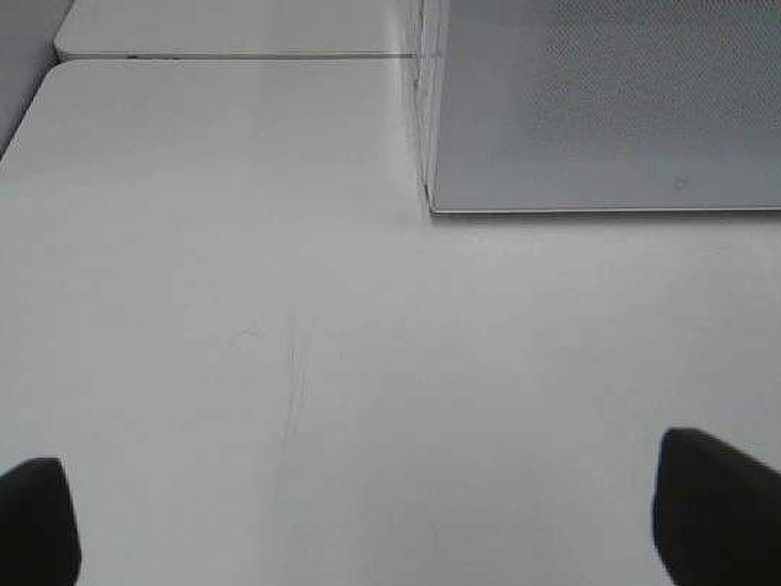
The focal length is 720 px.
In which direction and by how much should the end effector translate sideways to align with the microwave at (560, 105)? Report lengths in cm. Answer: 12.9cm to the right, roughly.
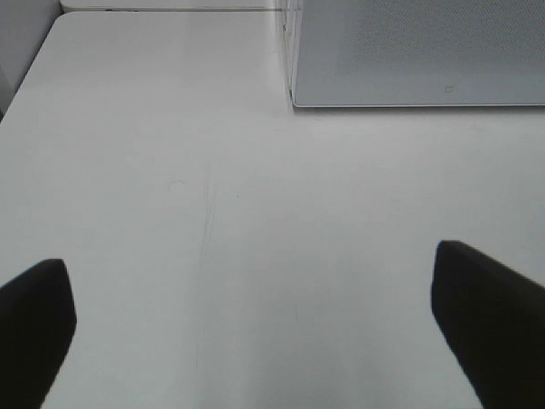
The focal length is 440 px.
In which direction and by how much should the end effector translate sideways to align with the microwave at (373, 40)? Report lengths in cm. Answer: 12.8cm to the right, roughly.
